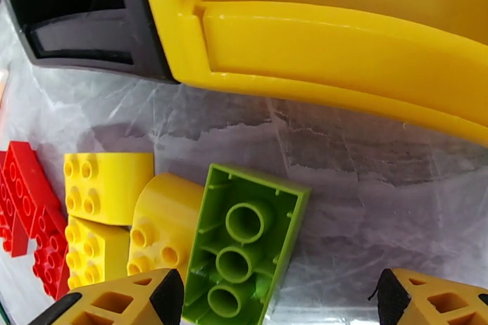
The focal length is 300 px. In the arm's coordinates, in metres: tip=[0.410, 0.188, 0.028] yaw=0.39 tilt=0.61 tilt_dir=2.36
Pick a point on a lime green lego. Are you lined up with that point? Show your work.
Lime green lego: at (245, 250)
Spot straight below the gripper: (286, 282)
Gap right in the image: about -0.012 m
Gap up in the image: about 0.013 m
Image right, in the arm's axes = (cos(yaw), sin(yaw)) = (cos(0.39), sin(0.39)) = (0.925, 0.380)
Image up, in the arm's axes = (-sin(yaw), cos(yaw)) = (-0.380, 0.925)
Move = gap right * image right + gap up * image up = -0.012 * (0.925, 0.380) + 0.013 * (-0.380, 0.925) = (-0.016, 0.007) m
Target = tip + move = (0.410, 0.188) + (-0.016, 0.007) = (0.394, 0.195) m
Distance to move = sqrt((-0.016)^2 + 0.007^2) = 0.017 m
Lined up (within 0.02 m)? 0.017 < 0.02, so yes
